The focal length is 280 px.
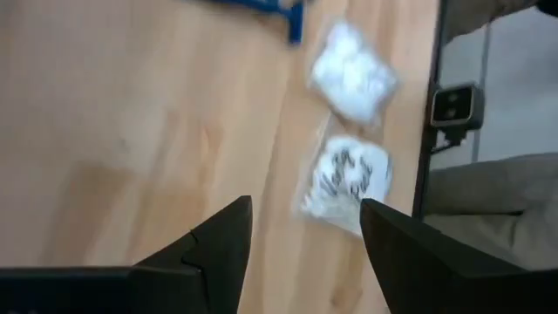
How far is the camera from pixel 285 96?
9.55 inches

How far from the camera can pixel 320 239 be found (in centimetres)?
25.7

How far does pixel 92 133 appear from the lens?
175mm

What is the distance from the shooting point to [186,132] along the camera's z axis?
0.662ft

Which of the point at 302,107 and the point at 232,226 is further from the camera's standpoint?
the point at 302,107

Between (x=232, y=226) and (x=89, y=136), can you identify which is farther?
(x=89, y=136)

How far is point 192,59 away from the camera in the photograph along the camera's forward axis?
0.205 m

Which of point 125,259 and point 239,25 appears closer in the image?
point 125,259

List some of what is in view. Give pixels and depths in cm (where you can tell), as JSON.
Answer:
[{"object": "blue stick", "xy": [278, 10]}, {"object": "white packet", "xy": [343, 178], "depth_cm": 25.0}]

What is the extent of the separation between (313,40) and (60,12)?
0.613ft

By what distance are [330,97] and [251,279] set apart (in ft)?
0.552

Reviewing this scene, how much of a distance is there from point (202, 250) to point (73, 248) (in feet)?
0.498

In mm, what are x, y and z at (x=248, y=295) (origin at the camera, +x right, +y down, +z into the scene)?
(-26, 107, 222)

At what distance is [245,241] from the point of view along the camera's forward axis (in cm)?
9.3

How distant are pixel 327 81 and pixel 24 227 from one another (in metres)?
0.228

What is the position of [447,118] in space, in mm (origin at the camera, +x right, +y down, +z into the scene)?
(183, -46, 309)

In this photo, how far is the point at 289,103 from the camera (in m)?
0.244

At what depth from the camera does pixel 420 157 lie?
33.1 centimetres
